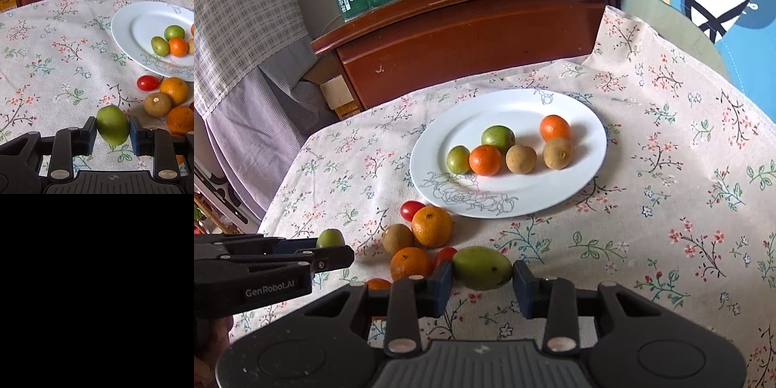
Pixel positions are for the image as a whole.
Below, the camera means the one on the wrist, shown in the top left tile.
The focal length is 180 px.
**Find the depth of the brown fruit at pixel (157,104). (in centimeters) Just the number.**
18.5

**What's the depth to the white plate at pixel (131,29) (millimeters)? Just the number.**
291

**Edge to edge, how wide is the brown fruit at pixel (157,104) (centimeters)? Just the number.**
3.0

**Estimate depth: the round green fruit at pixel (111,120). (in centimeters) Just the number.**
14.1

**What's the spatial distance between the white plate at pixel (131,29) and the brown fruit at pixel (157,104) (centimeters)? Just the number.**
15.0

